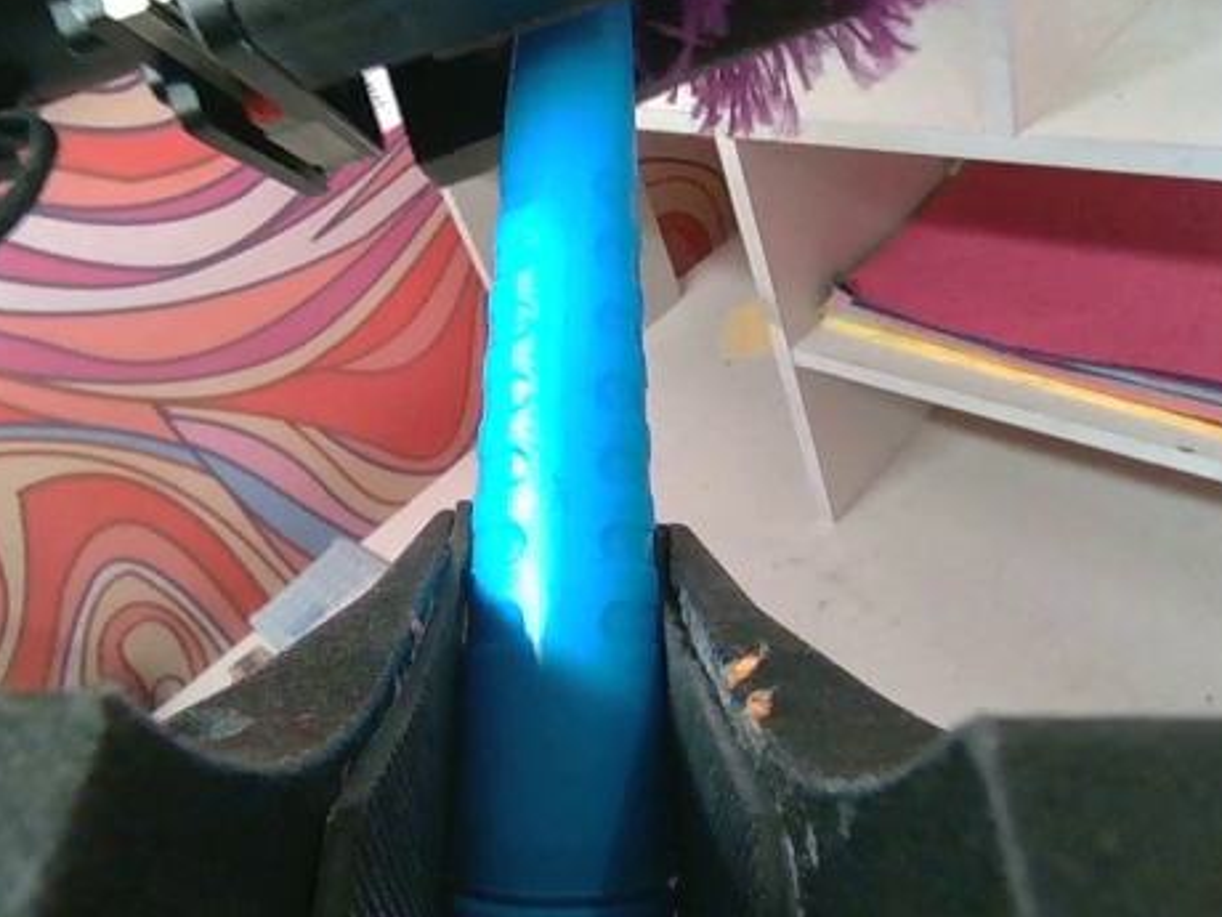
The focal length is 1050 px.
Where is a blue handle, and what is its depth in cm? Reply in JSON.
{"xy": [561, 814], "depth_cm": 10.0}
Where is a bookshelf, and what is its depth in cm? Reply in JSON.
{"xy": [1103, 43], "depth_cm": 37.3}
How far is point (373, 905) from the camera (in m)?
0.067
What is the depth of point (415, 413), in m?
0.789
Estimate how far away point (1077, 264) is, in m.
0.469
